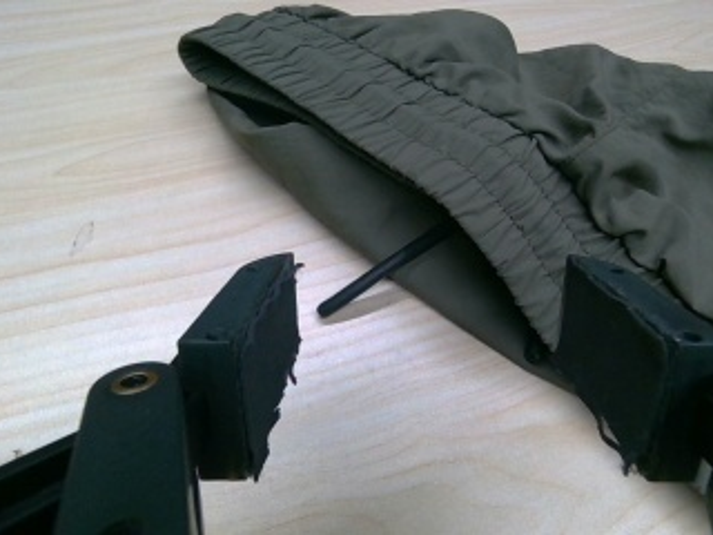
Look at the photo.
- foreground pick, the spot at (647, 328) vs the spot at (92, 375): The spot at (647, 328)
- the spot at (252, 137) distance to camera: 7.8 inches
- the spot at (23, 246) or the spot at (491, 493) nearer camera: The spot at (491, 493)
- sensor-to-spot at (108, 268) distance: 7.4 inches
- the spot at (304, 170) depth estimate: 7.5 inches
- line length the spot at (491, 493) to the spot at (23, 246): 7.5 inches
